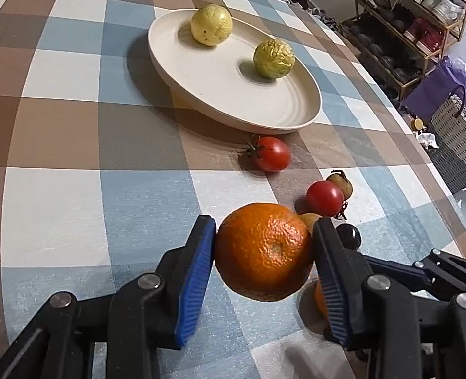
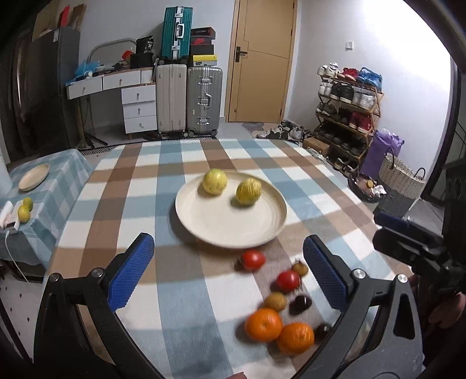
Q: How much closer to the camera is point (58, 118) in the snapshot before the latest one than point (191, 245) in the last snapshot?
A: 78 millimetres.
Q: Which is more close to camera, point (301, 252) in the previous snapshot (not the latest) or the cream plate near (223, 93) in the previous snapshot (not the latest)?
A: Point (301, 252) in the previous snapshot (not the latest).
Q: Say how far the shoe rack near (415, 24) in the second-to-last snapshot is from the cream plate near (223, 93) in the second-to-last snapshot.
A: About 1848 millimetres.
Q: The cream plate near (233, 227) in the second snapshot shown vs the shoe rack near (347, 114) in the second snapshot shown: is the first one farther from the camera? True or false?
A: False.
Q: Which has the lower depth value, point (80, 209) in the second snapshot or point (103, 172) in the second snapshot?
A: Point (80, 209) in the second snapshot.
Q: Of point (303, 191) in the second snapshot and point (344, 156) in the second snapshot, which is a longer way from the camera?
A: Point (344, 156) in the second snapshot.
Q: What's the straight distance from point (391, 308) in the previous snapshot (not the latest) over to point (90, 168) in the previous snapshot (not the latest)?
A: About 211 millimetres.
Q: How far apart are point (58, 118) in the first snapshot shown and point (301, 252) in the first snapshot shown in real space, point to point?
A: About 217 millimetres.
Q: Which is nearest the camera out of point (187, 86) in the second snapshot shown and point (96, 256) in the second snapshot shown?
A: Point (96, 256) in the second snapshot shown.
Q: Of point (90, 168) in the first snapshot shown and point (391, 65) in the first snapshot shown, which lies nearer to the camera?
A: Point (90, 168) in the first snapshot shown.
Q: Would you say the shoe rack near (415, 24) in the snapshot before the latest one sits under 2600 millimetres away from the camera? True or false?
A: True.
